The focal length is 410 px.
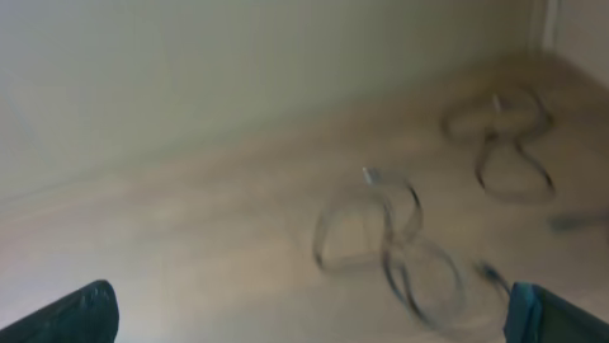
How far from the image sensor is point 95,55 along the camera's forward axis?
0.720m

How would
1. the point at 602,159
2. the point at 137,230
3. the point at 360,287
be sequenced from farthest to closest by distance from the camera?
the point at 137,230, the point at 602,159, the point at 360,287

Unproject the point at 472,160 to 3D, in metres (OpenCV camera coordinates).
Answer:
(0.271, -0.018, 0.652)

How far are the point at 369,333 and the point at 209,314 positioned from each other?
0.220m

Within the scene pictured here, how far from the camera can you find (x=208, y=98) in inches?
31.76

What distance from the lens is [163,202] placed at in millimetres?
775

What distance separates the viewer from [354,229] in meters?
0.614

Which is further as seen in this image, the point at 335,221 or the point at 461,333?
the point at 335,221

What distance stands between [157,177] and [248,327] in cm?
41.4

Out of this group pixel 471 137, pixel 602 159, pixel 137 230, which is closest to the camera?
pixel 602 159

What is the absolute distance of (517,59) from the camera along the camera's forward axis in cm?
82.8

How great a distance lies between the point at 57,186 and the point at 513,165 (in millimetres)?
879

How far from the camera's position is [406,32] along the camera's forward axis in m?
0.781

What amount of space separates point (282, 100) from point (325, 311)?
44.8 cm

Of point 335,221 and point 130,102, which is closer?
point 335,221

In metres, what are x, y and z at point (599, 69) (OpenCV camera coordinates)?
(0.533, -0.184, 0.711)

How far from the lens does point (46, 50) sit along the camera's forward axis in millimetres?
701

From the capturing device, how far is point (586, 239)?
506mm

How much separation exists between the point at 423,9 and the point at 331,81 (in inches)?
8.70

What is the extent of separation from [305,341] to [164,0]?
0.570m

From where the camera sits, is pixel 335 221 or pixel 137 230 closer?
pixel 335 221

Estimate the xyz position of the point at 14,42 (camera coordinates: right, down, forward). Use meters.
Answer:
(-0.483, -0.215, 0.686)

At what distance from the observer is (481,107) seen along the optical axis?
74.1 cm
